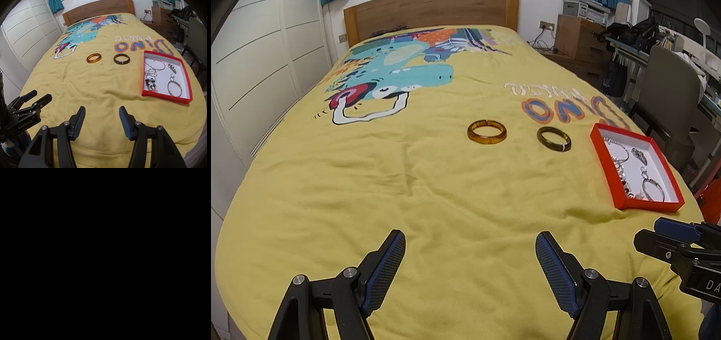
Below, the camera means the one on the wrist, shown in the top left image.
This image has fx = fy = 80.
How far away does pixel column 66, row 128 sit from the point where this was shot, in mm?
68 millimeters

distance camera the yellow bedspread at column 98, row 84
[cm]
28.8 centimeters

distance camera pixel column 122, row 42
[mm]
418 millimeters

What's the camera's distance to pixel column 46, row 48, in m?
1.160 meters

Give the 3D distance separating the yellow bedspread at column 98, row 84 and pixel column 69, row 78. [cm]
16.1 centimeters

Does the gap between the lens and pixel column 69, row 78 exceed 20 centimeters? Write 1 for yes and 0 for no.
1

